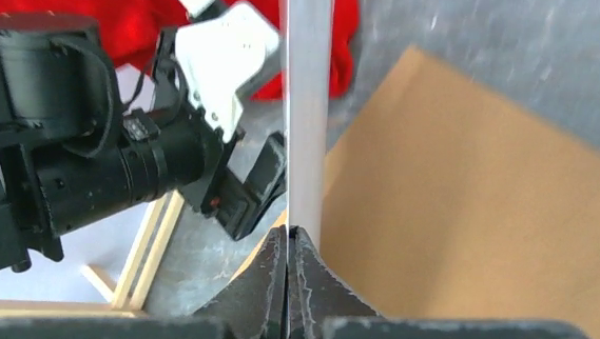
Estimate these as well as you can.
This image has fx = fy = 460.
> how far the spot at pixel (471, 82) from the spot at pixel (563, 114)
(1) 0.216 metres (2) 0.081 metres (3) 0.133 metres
2
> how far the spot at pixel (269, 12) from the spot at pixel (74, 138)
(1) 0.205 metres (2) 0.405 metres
2
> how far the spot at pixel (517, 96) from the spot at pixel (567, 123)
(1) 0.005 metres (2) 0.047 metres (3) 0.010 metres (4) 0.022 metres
2
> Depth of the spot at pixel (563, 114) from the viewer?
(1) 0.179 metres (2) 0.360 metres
2
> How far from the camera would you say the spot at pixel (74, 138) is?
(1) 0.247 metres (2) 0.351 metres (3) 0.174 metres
1
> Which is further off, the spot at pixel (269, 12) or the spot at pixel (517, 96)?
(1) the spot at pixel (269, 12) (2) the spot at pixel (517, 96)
1
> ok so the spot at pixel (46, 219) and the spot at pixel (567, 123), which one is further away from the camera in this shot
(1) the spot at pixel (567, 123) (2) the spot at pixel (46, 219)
1
